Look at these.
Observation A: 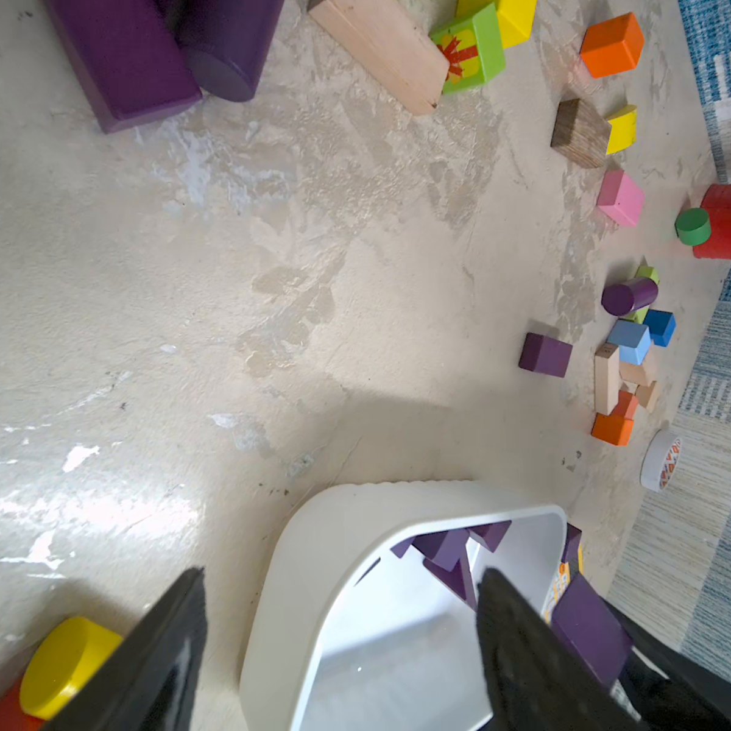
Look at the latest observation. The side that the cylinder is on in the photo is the left.
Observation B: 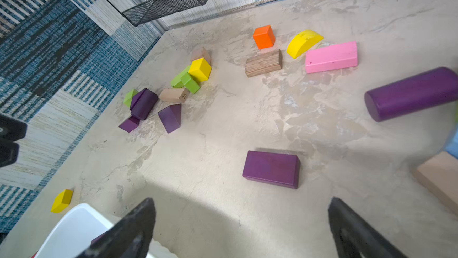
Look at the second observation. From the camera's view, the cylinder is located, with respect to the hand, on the right.
